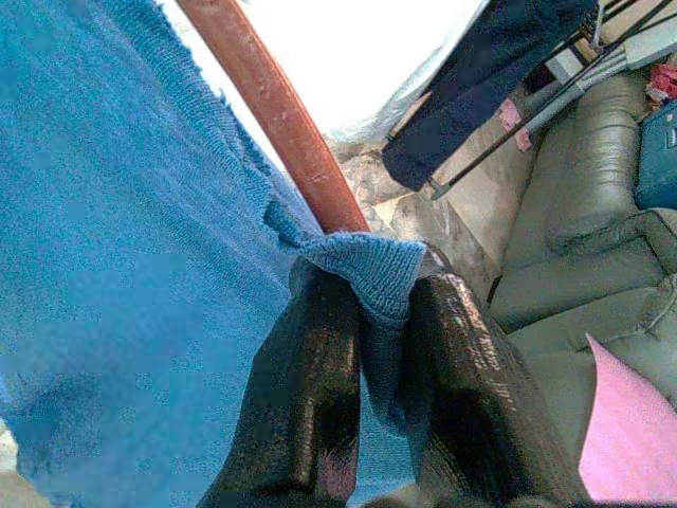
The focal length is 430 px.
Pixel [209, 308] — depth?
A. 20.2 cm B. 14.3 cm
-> B
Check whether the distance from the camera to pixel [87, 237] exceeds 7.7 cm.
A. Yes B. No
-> A
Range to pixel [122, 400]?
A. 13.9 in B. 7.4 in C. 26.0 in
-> B
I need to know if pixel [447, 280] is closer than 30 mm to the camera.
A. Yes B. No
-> B
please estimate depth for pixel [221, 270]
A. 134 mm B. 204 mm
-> A
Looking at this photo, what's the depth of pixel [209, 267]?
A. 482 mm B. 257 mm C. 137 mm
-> C
